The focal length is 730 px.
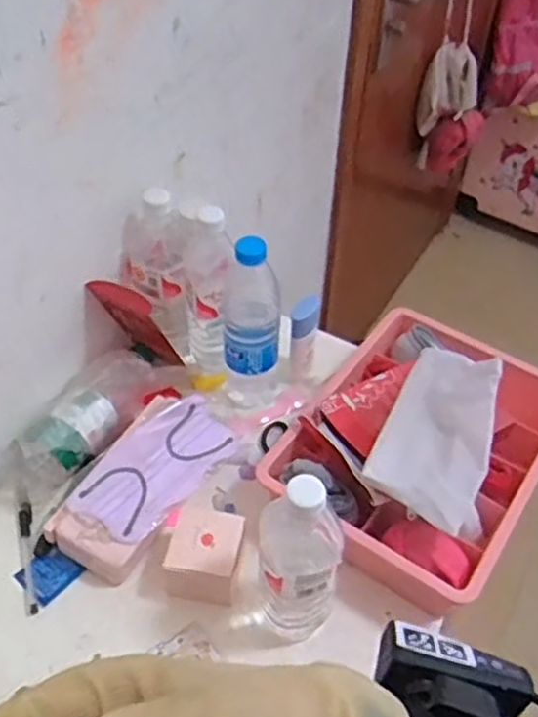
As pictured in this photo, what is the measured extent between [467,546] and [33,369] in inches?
18.36

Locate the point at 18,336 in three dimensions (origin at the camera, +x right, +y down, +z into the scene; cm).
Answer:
(-24.5, -2.1, 72.0)

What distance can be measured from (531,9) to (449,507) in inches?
61.31

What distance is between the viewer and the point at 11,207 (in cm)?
64.2

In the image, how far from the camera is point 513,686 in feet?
1.109

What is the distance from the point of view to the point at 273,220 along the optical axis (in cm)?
111.2

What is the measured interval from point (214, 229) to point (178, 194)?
12.8 cm

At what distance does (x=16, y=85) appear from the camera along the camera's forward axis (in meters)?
0.592

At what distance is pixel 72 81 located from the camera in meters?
0.647

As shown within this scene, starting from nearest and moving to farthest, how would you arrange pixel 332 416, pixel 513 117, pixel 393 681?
1. pixel 393 681
2. pixel 332 416
3. pixel 513 117

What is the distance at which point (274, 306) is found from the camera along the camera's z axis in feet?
2.648

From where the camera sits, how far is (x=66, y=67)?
0.634 meters

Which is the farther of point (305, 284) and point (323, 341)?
point (305, 284)

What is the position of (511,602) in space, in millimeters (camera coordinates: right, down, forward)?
(484, 487, 1456)

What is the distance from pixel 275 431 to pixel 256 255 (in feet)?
0.736

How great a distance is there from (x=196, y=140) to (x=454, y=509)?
51.0 centimetres

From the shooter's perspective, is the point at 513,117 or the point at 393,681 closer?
the point at 393,681

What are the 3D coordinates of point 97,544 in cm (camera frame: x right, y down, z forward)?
(-16.2, 17.5, 69.2)

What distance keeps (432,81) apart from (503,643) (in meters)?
1.129

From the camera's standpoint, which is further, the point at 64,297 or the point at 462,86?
the point at 462,86

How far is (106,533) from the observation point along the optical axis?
709 mm

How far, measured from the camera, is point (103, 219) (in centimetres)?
76.2

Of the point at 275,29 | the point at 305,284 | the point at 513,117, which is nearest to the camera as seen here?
the point at 275,29
